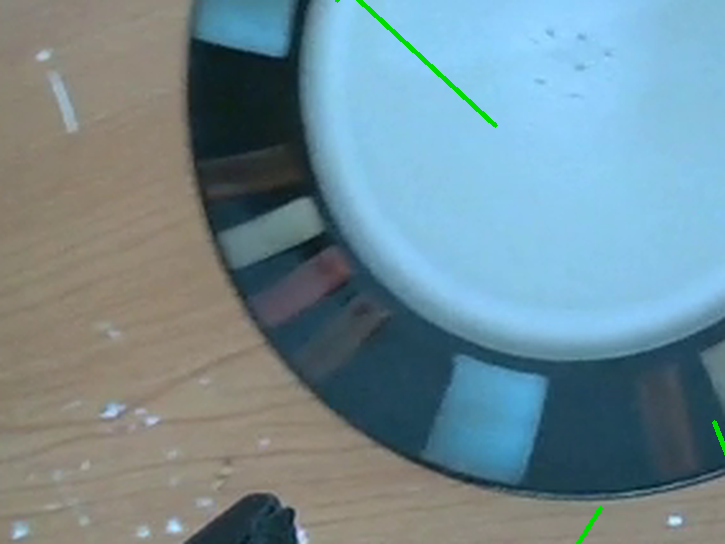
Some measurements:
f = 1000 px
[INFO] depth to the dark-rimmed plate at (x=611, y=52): 253 mm
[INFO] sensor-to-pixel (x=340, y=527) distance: 301 mm
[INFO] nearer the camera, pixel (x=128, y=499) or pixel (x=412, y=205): Pixel (x=412, y=205)
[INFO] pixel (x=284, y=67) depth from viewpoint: 292 mm
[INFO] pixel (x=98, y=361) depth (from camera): 348 mm
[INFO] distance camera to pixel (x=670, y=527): 252 mm
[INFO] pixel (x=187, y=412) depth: 330 mm
